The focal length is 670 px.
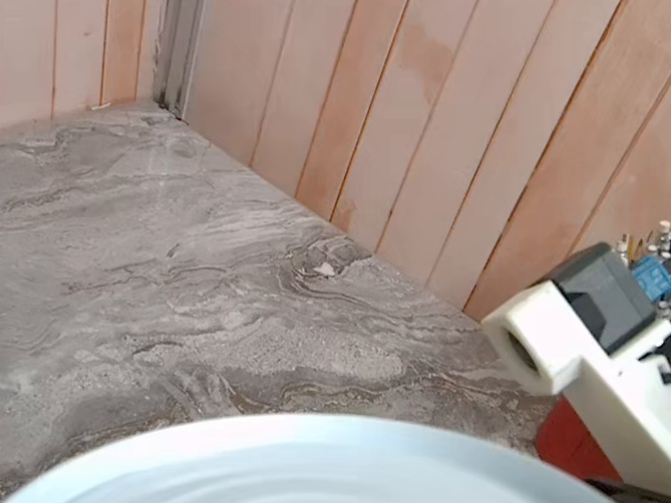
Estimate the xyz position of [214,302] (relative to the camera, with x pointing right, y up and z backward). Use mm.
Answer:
(-104, -41, -562)

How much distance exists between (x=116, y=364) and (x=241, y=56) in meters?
0.45

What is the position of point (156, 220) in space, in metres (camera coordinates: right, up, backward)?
(-0.169, 0.025, -0.624)

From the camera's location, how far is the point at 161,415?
0.45 m

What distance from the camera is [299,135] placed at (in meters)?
0.80

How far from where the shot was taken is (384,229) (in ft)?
2.57

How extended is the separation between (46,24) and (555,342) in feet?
2.10

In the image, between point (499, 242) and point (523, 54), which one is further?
point (499, 242)

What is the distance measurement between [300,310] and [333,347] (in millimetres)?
46

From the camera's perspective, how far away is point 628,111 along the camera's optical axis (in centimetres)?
61.6

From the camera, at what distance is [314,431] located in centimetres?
9.5

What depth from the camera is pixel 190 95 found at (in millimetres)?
865

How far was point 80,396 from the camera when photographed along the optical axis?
443mm

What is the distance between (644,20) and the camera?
59.0cm

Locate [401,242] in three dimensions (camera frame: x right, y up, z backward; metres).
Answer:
(0.072, 0.007, -0.775)

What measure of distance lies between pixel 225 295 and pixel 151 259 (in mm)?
72

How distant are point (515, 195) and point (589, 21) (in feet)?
0.54

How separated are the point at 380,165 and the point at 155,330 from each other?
342 millimetres

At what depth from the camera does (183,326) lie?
1.729 feet
